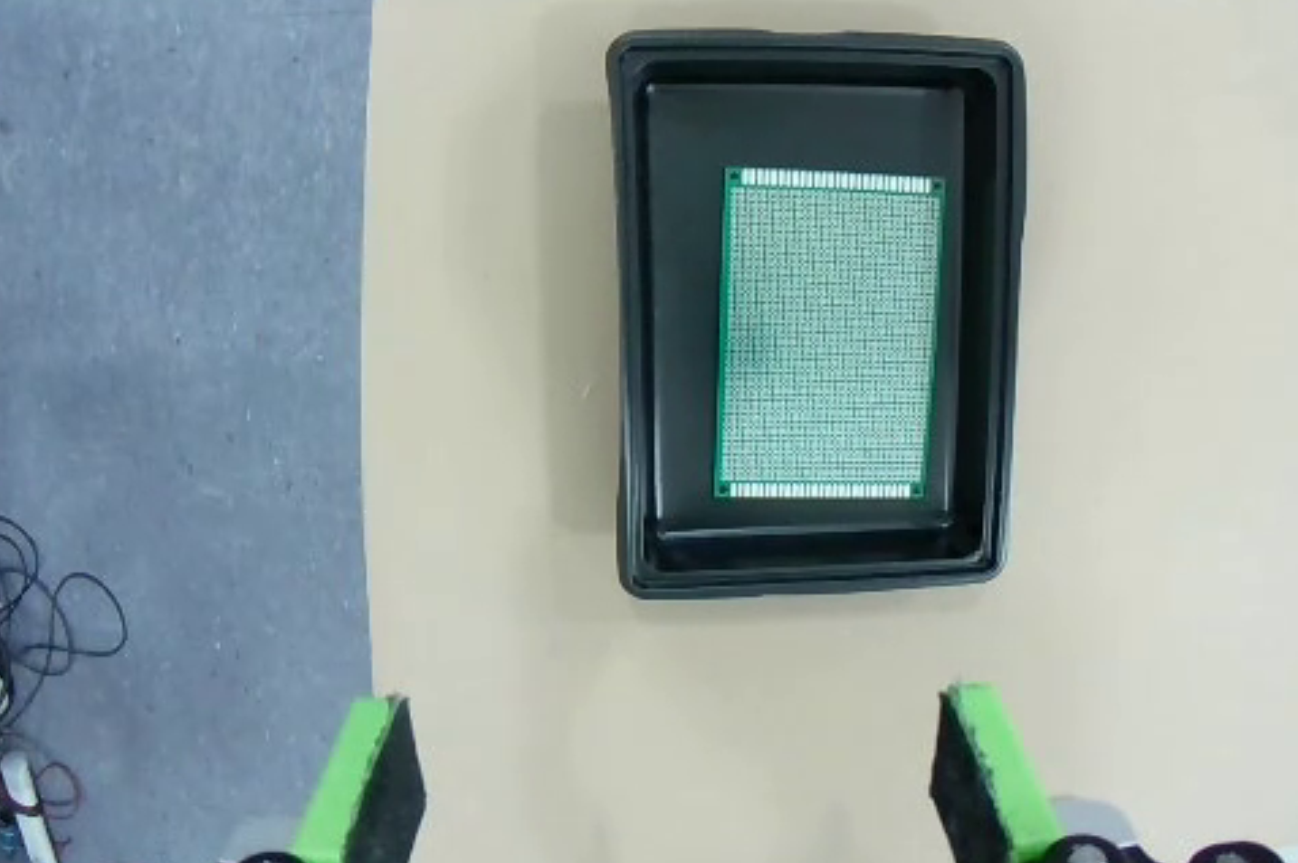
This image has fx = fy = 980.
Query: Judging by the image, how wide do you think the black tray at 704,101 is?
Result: ~5.2 inches
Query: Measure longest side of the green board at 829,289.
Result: ~4.7 inches
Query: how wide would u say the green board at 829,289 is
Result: ~3.2 inches
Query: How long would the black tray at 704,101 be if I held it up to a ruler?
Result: ~7.4 inches
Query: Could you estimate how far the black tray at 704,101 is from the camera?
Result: ~12.9 inches
